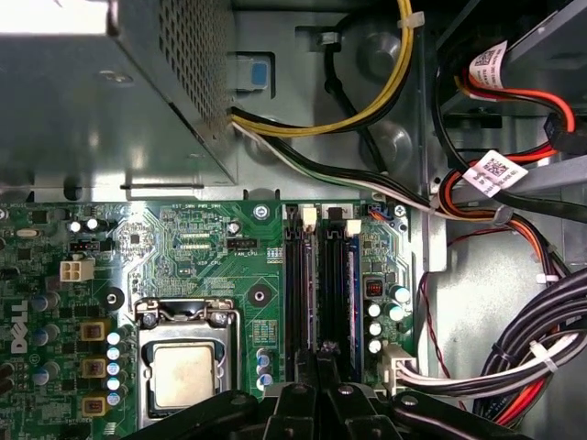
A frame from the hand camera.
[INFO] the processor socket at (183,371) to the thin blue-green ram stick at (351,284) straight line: 0.093 meters.
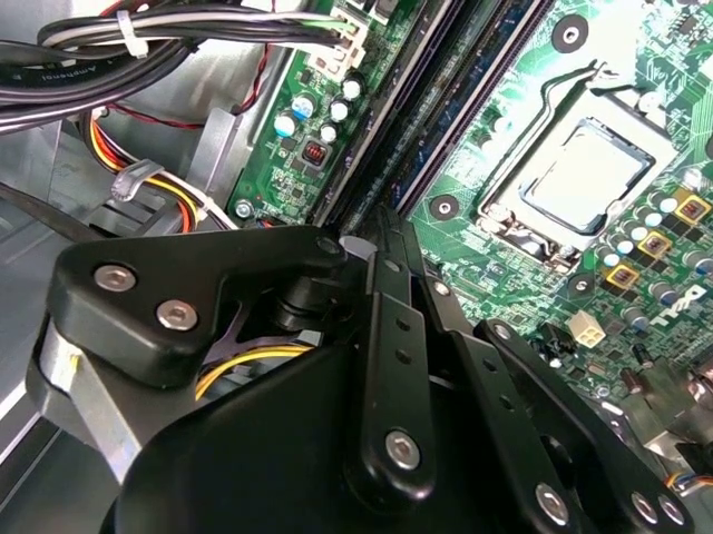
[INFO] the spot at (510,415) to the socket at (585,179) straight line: 0.121 meters.
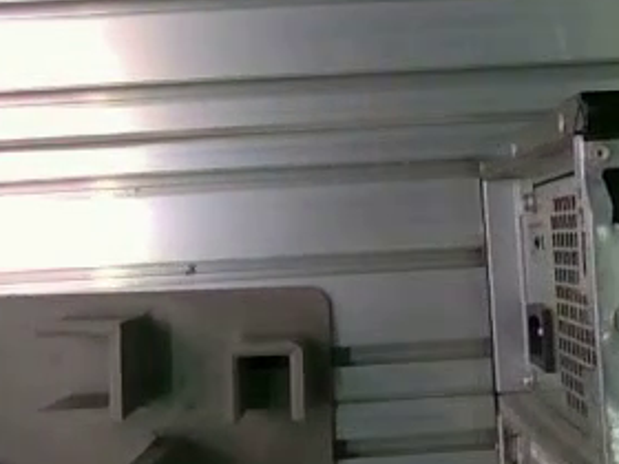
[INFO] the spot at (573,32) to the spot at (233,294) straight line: 0.189 meters.
